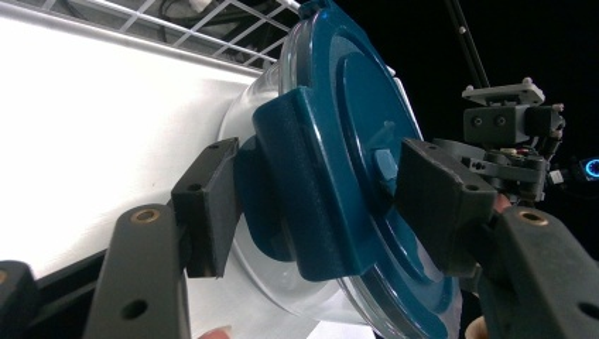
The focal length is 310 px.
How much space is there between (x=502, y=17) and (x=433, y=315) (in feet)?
4.234

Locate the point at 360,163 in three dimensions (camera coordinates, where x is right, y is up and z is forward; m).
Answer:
(0.019, 0.002, 0.094)

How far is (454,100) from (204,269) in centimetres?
127.8

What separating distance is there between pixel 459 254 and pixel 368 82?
0.075 metres

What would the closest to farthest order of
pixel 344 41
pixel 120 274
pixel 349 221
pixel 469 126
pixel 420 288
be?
pixel 120 274, pixel 349 221, pixel 420 288, pixel 344 41, pixel 469 126

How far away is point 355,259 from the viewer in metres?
0.075

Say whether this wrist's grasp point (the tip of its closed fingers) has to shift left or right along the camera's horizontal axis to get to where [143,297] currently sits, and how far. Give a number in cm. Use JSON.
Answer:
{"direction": "left", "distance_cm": 3.0}

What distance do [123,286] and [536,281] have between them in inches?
2.70

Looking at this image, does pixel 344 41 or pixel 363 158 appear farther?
pixel 344 41

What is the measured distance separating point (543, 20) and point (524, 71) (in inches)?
6.16

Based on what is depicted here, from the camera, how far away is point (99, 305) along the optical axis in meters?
0.048

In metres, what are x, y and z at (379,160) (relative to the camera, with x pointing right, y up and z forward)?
(0.027, 0.003, 0.104)

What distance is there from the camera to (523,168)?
183 millimetres

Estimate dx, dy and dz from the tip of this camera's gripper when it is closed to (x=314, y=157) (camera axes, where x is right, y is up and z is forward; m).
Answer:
(-0.001, -0.002, -0.031)

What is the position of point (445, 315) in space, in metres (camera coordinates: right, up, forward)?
(0.053, -0.053, 0.110)

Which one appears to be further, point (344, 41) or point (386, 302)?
point (344, 41)

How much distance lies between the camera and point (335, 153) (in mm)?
82

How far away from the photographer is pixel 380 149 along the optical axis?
0.111 m

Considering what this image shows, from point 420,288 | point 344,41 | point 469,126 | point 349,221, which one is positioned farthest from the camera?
point 469,126

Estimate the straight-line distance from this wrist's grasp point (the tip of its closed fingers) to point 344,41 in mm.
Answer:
54

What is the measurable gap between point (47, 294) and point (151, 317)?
3.1 cm

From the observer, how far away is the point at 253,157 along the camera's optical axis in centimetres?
9.7

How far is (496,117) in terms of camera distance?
0.244 metres

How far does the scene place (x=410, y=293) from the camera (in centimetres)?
9.8

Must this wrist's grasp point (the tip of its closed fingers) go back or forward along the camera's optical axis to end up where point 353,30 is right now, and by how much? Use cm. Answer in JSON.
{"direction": "forward", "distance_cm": 3.0}

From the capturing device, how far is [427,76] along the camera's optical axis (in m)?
1.192
